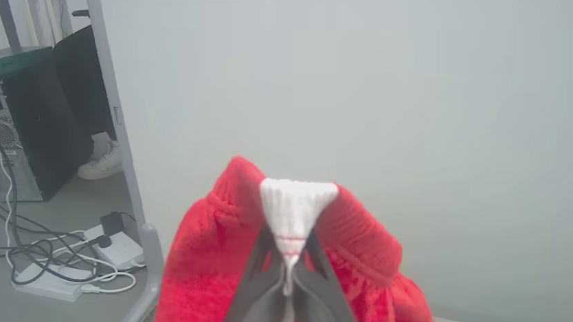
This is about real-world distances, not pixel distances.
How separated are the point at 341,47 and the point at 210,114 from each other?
23.5 centimetres

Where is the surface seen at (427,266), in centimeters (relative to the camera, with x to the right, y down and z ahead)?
(25.6, 18.9, 58.6)

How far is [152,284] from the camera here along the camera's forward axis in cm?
76.9

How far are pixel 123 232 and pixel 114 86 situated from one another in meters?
0.645

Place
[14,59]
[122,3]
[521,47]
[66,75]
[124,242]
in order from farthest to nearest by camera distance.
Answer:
[66,75] → [14,59] → [124,242] → [122,3] → [521,47]

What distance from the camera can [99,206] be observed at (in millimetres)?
1286

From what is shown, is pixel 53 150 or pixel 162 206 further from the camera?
pixel 53 150

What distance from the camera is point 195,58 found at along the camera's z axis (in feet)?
1.798

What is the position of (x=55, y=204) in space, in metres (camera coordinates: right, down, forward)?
(-0.893, 0.166, 1.290)

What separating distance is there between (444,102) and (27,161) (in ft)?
4.499

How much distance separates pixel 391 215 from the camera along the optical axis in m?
0.566

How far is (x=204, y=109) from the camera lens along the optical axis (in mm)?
577

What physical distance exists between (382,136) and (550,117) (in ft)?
0.743

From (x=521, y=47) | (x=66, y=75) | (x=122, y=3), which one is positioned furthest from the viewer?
(x=66, y=75)

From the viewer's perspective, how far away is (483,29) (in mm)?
442

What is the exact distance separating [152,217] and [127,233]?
1.548ft

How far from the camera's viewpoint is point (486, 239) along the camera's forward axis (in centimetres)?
54.1

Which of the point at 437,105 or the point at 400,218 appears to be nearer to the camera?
the point at 437,105

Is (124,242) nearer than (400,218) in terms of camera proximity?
No

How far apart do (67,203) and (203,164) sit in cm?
99.1

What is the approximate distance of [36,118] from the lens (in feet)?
4.160

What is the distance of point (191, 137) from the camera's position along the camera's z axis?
603 millimetres

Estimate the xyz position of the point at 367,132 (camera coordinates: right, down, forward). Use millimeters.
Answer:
(124, -43, 525)
